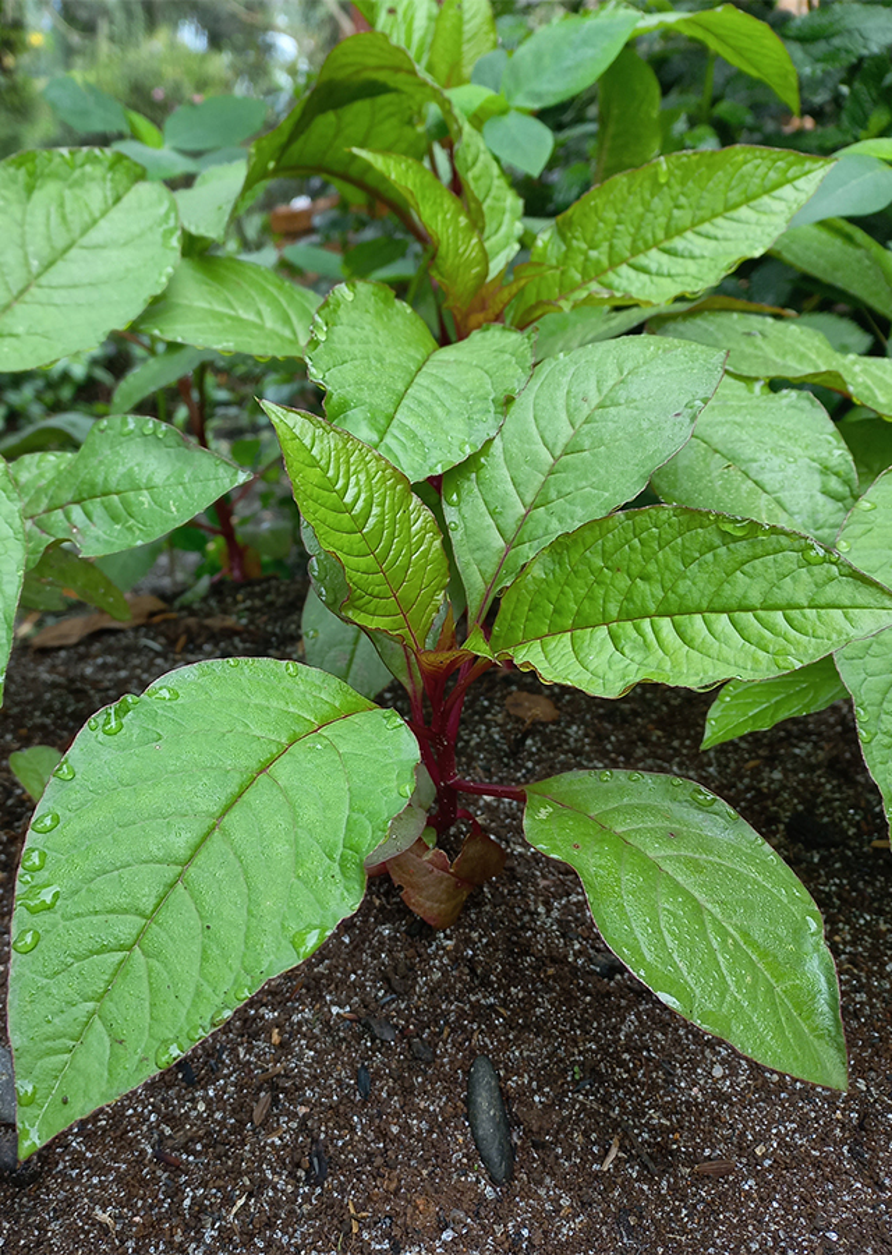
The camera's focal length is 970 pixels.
Operator: Straight-line distance, the small pebble in soil at (489, 1120) to the green leaf at (188, 868)?
Robot: 10.7 cm.
Operator: Depth ordering question: the green leaf at (188, 868) in front of the small pebble in soil at (489, 1120) relative to the camera?
Robot: Yes.
Operator: farther from camera: the spot at pixel (779, 639) than the spot at pixel (728, 168)?
Robot: No.
Operator: Range to the spot at pixel (177, 763)?
Robot: 19.9 cm.
Operator: How far away from the viewer does the spot at pixel (652, 209) sit?
Robot: 29.8 cm.
Operator: If you stretched a string from the spot at pixel (652, 209) straight to the spot at pixel (177, 763), how long would it be?
Robot: 21.9 cm.
